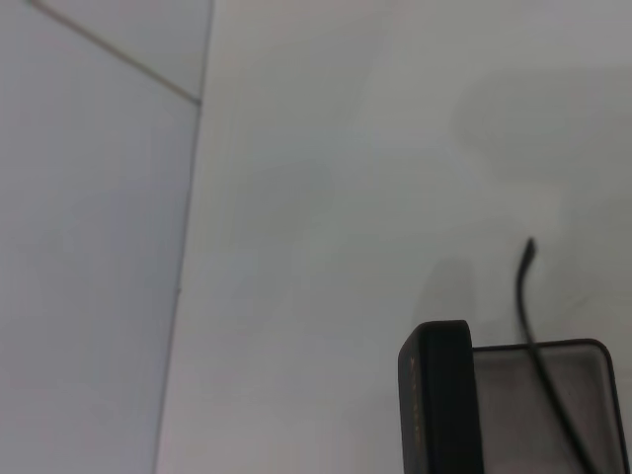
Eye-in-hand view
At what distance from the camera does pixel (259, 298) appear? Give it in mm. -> 363 mm.
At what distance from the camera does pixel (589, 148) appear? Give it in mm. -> 270 mm.
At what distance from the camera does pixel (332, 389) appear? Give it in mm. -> 315 mm.
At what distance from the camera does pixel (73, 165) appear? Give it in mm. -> 351 mm.
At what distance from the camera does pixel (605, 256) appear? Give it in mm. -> 254 mm.
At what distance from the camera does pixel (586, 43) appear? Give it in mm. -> 284 mm.
